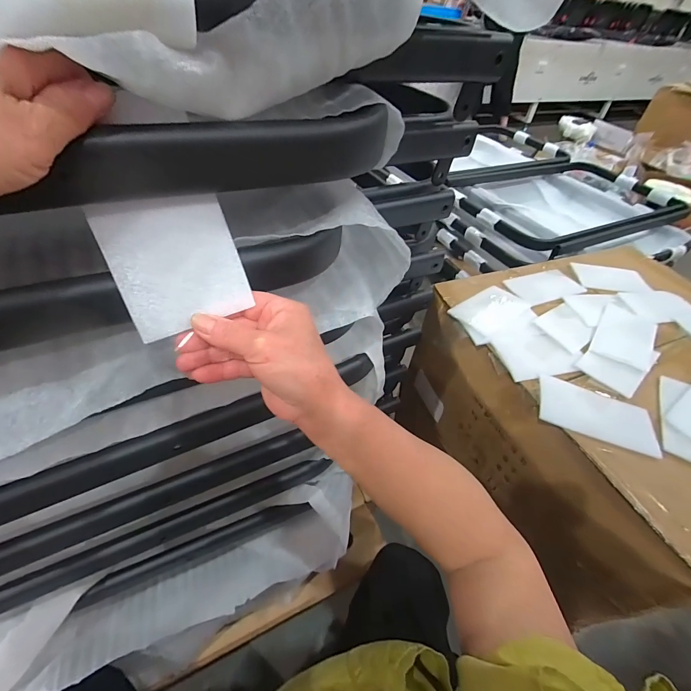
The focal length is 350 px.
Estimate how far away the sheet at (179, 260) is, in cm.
23.5
